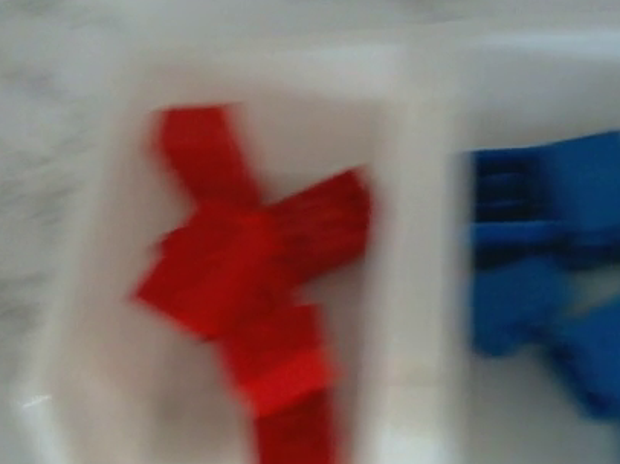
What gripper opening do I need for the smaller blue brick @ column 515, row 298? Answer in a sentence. The smaller blue brick @ column 515, row 298 measures 3.4 cm across.
